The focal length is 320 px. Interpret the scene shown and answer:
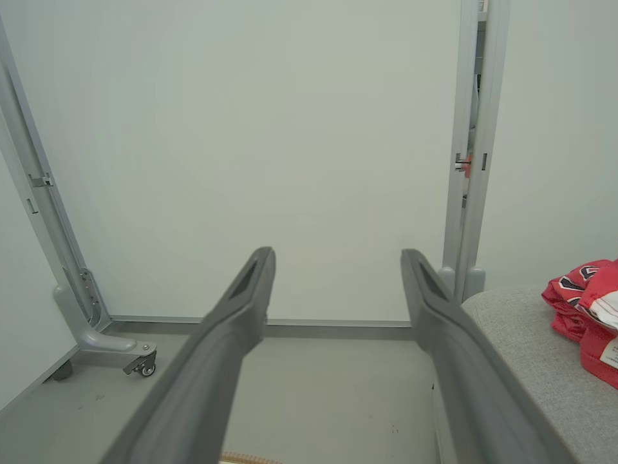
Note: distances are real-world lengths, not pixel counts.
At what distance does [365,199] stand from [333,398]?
17.69 inches

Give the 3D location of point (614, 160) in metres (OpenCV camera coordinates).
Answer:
(0.612, -0.144, 0.579)

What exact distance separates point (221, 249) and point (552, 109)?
781 millimetres

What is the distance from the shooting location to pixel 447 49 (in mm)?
568

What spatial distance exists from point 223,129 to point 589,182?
77.6 centimetres

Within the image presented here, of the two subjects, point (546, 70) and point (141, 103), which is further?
point (141, 103)

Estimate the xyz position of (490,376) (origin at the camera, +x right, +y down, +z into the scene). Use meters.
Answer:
(0.036, 0.029, 0.061)

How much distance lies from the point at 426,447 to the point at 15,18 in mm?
1215

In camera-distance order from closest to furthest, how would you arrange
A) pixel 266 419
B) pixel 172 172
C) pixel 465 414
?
pixel 465 414 → pixel 266 419 → pixel 172 172

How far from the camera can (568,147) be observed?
1.929ft

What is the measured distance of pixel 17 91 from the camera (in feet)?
2.354

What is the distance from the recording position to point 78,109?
2.380ft

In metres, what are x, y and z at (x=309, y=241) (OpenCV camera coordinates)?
(0.002, 0.025, 0.760)

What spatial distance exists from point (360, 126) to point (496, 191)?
319 mm

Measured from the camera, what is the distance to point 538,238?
0.662 m

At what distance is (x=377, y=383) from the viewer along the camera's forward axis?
71.8 cm

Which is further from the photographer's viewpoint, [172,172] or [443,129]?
[172,172]

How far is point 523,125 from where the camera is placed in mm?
591

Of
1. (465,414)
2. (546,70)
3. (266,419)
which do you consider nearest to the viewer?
(465,414)

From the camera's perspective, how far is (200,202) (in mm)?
766

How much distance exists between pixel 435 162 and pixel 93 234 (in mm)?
870

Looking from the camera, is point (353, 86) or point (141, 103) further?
point (141, 103)

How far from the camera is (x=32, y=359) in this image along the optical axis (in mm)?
716
